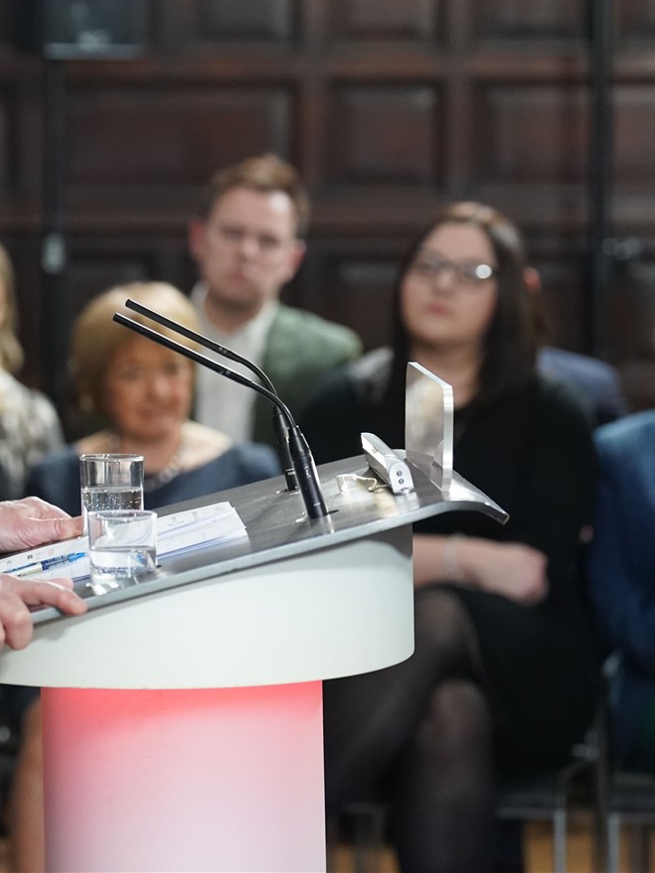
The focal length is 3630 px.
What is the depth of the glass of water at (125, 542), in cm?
373.4
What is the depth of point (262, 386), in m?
3.799
